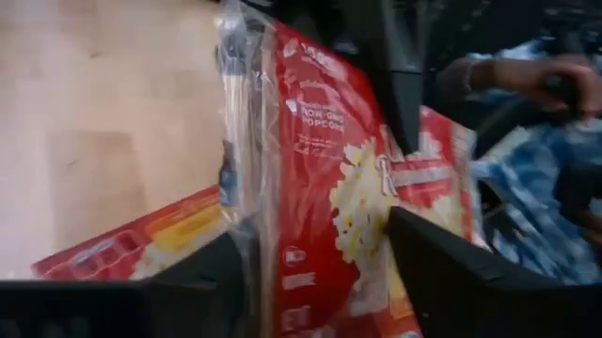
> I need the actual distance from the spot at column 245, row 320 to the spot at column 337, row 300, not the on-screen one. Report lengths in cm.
3.4 cm
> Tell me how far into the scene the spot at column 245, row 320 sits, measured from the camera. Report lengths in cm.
7.5 cm
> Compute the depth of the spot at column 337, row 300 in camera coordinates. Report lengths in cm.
9.7 cm
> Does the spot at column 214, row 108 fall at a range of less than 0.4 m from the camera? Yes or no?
yes
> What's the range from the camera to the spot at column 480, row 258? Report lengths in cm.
6.6 cm
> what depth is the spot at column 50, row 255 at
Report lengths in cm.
15.1 cm
